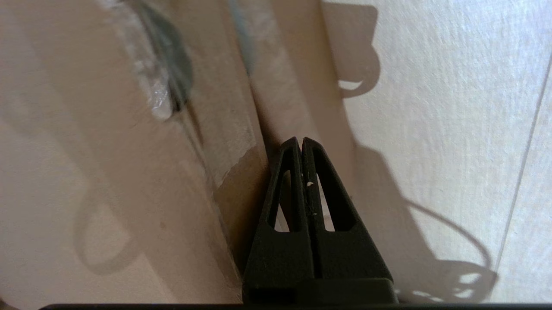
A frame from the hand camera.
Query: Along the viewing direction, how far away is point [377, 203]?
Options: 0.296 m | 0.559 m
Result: 0.296 m
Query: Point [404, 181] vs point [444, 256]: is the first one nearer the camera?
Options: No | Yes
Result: Yes
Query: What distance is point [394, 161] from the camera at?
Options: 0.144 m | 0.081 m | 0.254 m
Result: 0.254 m
